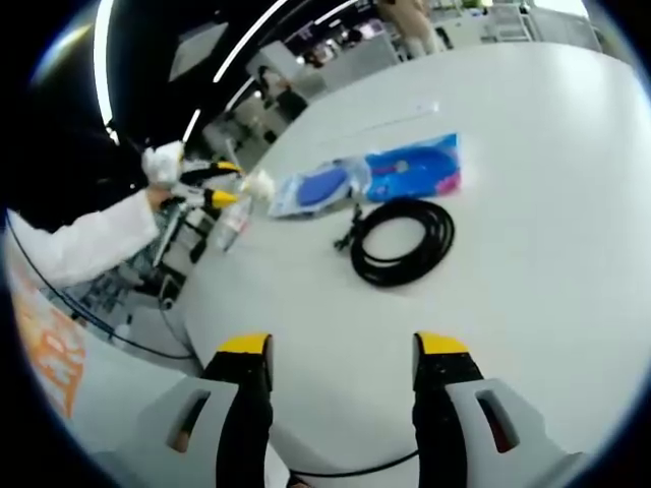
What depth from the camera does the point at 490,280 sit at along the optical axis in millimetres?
142

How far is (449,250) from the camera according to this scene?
18.0 centimetres

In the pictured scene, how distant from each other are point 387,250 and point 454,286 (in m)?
0.08

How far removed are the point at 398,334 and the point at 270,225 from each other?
336 mm

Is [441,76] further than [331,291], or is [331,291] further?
[441,76]

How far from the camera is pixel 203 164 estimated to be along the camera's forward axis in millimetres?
355

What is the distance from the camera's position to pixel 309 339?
214 millimetres

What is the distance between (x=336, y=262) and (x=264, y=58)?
4175 millimetres

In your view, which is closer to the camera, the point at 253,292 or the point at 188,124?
the point at 253,292

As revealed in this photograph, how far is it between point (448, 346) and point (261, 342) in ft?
0.29

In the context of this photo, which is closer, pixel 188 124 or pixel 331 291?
pixel 331 291

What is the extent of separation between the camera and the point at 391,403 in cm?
13.1

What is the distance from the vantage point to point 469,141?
23.5 centimetres

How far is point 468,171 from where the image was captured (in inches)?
8.37

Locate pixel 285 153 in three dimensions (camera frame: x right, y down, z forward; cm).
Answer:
(-17.7, -28.7, 67.9)

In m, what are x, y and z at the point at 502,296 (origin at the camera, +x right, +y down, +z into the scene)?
(0.130, 0.046, 0.128)

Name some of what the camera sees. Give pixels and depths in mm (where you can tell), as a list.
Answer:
- white sleeve (81, 244)
- cup (255, 183): 401 mm
- cable (402, 241)

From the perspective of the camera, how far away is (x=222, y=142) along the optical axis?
12.548ft
